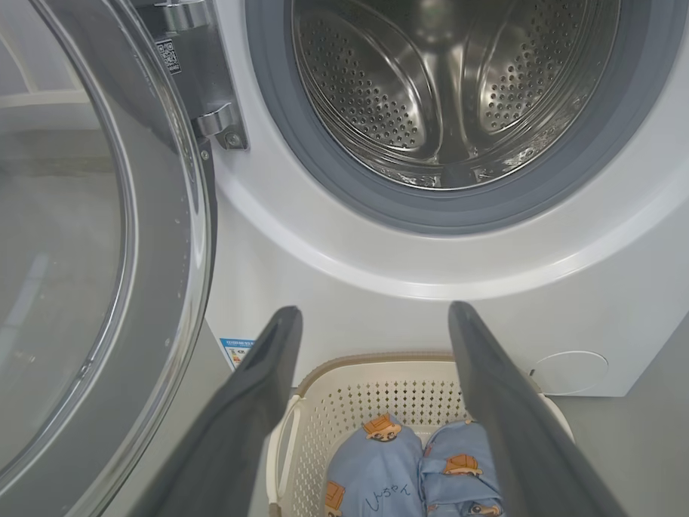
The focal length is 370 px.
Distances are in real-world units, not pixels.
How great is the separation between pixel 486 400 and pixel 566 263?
35.4 centimetres

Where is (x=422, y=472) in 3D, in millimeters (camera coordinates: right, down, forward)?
(89, 246, 432)

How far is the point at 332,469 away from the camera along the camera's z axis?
1.477 feet

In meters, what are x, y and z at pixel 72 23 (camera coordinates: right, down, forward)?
(-0.131, -0.113, 0.186)

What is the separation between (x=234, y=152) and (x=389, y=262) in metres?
0.19

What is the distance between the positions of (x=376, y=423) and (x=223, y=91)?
1.316ft

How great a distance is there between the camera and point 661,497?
418 mm

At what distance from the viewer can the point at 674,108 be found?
267 millimetres

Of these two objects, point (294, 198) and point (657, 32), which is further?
point (294, 198)

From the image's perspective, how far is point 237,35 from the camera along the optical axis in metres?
0.28

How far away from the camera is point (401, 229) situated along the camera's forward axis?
0.39 meters

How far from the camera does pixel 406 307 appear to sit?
0.43 m

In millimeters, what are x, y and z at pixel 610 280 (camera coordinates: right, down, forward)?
(277, 24, 367)

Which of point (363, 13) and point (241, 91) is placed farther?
point (363, 13)

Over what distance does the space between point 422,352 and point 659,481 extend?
340mm

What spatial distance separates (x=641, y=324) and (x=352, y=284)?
13.25 inches

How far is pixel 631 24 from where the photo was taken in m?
0.24

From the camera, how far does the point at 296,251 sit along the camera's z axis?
15.94 inches

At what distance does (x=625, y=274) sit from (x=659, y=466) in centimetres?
29.2

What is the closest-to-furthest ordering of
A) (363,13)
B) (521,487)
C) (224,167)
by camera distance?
(521,487), (224,167), (363,13)

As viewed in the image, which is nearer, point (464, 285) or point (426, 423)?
point (464, 285)

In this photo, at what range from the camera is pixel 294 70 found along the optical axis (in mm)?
304

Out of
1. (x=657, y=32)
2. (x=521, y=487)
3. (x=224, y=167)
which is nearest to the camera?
(x=521, y=487)
